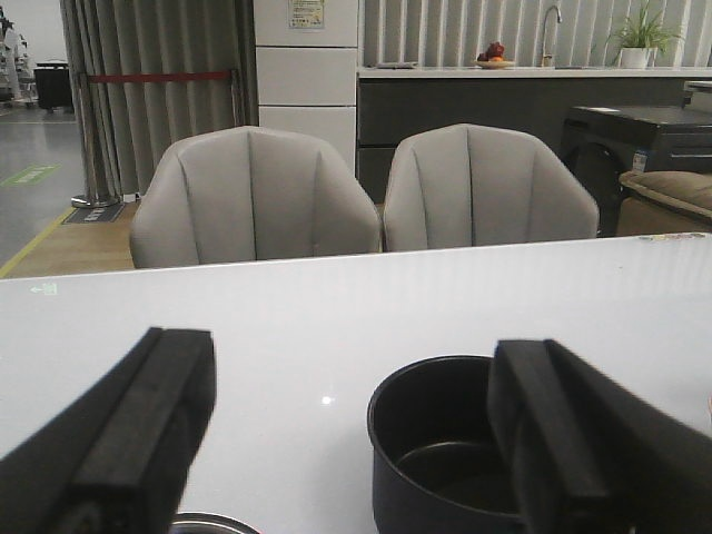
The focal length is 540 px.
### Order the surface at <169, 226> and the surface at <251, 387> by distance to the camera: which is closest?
the surface at <251, 387>

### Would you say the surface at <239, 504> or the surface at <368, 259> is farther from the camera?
the surface at <368, 259>

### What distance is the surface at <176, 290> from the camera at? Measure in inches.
31 inches

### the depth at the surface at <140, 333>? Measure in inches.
26 inches

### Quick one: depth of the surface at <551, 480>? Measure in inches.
3 inches

